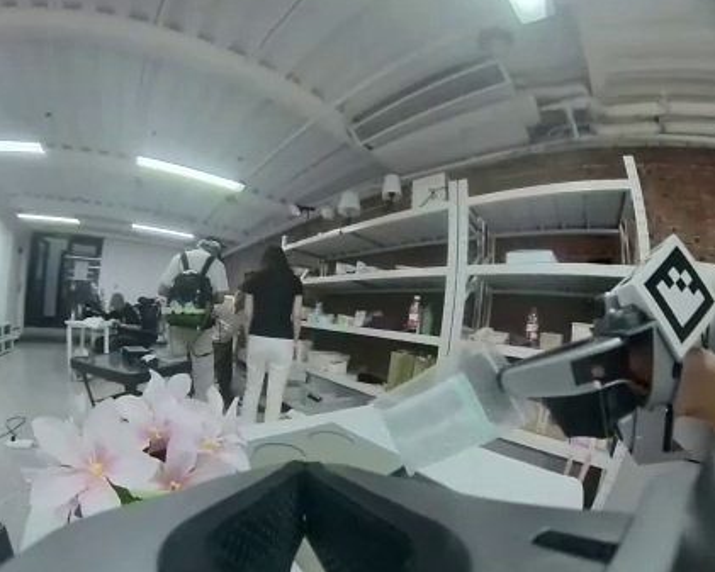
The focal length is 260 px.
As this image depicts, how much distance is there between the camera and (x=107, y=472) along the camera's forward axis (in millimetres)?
69

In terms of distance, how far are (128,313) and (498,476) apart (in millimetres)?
4201

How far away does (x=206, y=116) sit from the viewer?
2.078m

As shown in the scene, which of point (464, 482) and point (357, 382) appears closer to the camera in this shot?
point (464, 482)

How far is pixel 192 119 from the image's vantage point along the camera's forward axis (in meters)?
2.072

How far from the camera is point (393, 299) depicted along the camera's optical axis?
254.0cm

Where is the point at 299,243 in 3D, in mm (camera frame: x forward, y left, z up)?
(2715, 598, 464)

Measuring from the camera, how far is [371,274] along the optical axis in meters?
2.015

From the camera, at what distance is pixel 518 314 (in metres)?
1.806

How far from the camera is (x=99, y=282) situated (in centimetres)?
370.6

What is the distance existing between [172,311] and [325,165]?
2470mm

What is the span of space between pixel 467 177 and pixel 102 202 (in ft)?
17.922

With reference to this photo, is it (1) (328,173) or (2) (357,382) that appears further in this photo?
(1) (328,173)

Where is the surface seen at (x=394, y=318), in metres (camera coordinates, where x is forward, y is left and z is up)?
(1.933, -0.280, -0.234)

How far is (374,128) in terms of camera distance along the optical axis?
6.969 feet

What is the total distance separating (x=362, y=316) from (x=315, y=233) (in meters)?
1.927

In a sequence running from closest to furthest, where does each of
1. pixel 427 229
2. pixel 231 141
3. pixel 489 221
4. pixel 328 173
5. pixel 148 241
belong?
pixel 489 221 < pixel 427 229 < pixel 231 141 < pixel 328 173 < pixel 148 241

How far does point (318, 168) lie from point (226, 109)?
4.367 ft

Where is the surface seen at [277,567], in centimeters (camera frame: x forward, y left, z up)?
(4.9, 2.1, -9.0)

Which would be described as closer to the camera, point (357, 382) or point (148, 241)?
point (357, 382)

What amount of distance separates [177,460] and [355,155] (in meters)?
3.211

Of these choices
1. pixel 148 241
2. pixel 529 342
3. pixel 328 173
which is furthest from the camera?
pixel 148 241

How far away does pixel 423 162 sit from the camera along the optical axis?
243.6 cm
